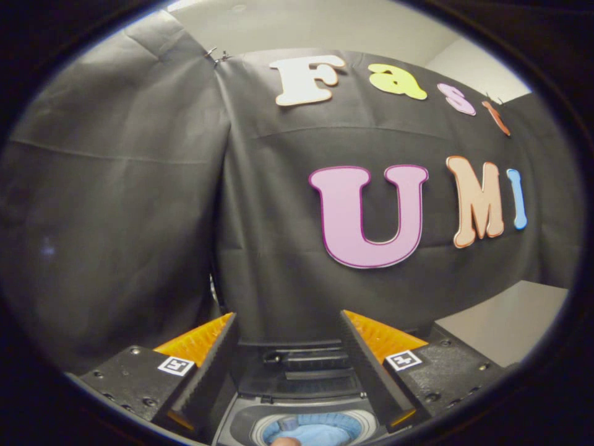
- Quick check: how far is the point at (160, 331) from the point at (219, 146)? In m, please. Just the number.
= 0.489
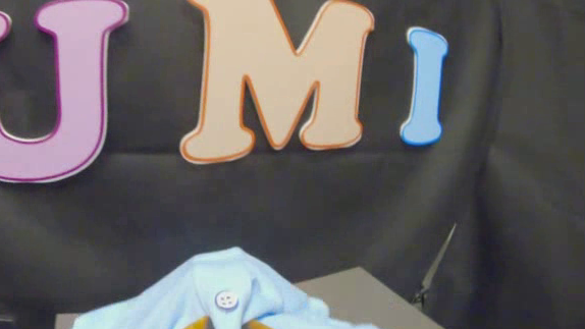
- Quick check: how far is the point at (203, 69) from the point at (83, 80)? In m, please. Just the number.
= 0.164
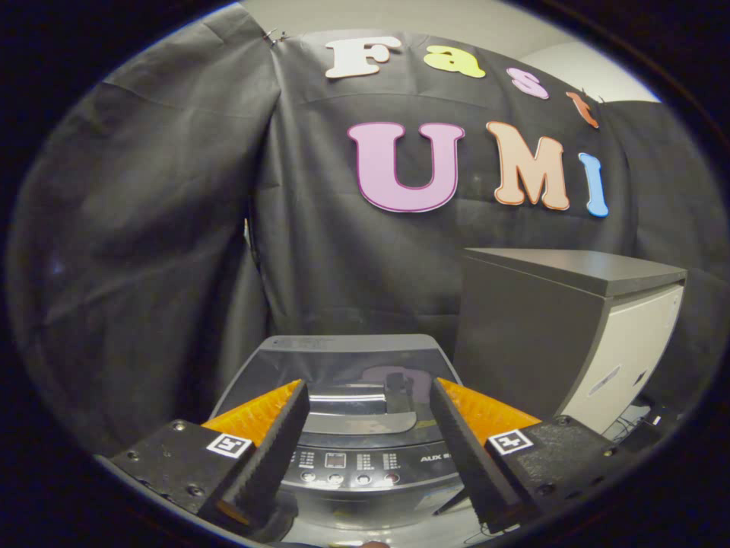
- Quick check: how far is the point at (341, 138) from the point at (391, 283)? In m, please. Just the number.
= 0.382
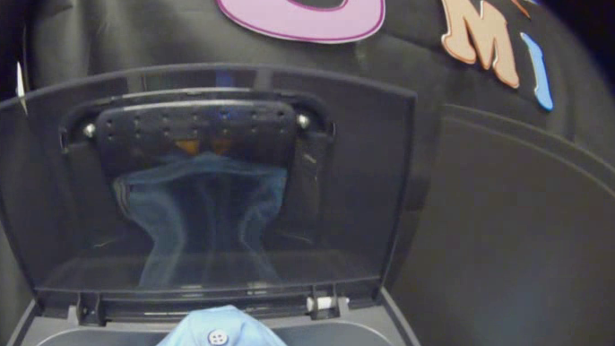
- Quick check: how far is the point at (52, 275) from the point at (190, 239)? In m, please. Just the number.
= 0.136
